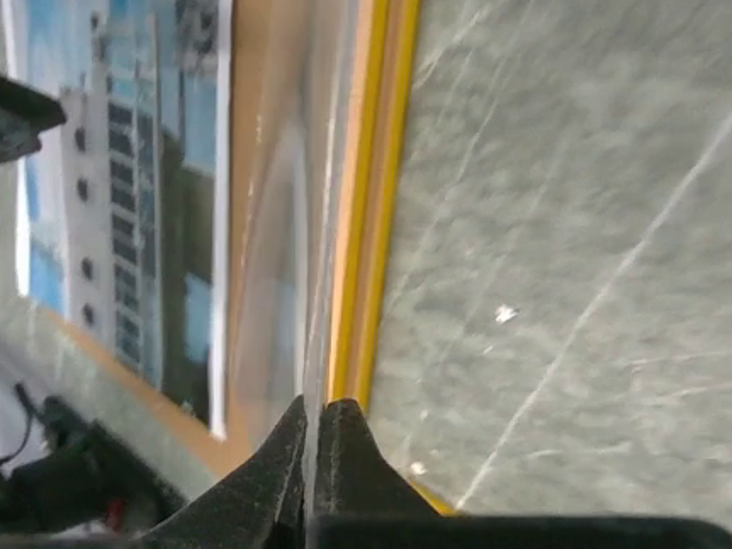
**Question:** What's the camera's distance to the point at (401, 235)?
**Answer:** Approximately 321 mm.

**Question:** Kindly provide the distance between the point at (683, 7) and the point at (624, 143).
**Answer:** Roughly 43 mm.

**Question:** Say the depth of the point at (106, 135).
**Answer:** It's roughly 485 mm from the lens.

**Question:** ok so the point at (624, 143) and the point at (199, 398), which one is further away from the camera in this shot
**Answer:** My answer is the point at (199, 398).

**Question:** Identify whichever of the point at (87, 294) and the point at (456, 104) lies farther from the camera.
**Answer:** The point at (87, 294) is deeper.

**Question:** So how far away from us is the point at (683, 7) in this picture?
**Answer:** The depth is 224 mm.

